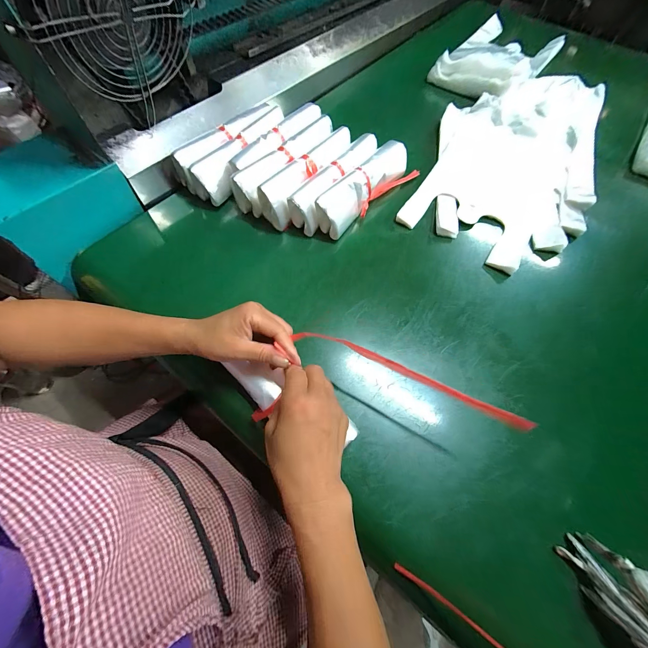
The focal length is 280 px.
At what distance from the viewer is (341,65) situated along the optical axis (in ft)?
2.028

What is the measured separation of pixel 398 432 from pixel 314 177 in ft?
1.262

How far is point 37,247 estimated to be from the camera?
1.251 ft

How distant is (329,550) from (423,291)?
333mm

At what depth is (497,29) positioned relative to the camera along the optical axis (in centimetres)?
74.2

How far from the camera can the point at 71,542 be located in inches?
6.48

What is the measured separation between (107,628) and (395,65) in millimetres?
995

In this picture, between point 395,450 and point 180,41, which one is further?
point 180,41

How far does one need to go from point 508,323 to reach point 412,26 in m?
0.816

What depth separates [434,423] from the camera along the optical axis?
33.8 centimetres

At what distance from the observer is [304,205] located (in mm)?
430

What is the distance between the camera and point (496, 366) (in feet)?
1.219

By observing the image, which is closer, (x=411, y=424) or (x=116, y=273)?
(x=411, y=424)

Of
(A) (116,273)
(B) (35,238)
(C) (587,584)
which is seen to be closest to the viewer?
(C) (587,584)

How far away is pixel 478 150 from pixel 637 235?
0.305 meters

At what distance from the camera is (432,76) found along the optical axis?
2.126 feet

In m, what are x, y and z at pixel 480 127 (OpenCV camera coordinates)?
(0.289, -0.361, 0.528)

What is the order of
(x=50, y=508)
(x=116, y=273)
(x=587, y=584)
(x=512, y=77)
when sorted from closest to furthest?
(x=50, y=508)
(x=587, y=584)
(x=116, y=273)
(x=512, y=77)

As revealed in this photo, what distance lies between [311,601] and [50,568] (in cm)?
16.6

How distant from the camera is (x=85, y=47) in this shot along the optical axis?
31.2 cm

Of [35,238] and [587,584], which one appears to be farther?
[35,238]

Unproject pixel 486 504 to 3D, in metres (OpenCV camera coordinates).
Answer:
(0.174, 0.194, 0.304)

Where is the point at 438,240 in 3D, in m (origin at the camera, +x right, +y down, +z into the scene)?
(0.188, -0.137, 0.467)
